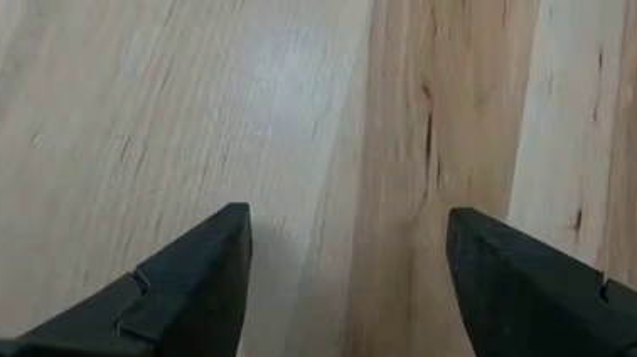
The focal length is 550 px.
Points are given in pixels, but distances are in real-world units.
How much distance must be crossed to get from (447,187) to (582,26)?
0.06 m

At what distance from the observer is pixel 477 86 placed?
0.13m

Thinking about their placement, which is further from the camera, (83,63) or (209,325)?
(83,63)

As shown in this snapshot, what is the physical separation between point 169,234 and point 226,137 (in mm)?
23

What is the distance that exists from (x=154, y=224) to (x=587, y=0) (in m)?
0.12

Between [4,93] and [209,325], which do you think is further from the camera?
[4,93]

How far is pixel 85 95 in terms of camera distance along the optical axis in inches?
4.21

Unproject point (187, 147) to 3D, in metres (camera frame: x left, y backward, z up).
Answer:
(0.027, -0.111, 0.006)

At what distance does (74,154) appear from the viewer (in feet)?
0.34

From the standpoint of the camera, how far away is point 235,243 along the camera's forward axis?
0.09 metres

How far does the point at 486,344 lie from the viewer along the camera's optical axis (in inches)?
3.63

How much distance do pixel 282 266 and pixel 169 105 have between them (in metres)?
0.04

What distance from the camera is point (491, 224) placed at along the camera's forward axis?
0.10 metres

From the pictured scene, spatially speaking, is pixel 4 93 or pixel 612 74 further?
pixel 612 74

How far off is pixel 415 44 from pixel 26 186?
0.09 meters

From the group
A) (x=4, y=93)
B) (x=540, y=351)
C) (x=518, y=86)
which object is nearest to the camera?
(x=540, y=351)

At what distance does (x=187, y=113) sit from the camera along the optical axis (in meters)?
0.11

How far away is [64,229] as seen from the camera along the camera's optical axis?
0.10 m

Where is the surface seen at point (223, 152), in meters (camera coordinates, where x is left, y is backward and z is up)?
(0.020, -0.113, 0.006)

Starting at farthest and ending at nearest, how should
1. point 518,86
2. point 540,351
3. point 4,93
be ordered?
point 518,86, point 4,93, point 540,351

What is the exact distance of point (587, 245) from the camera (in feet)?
0.44

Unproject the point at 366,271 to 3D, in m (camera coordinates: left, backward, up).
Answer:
(-0.010, -0.117, -0.020)
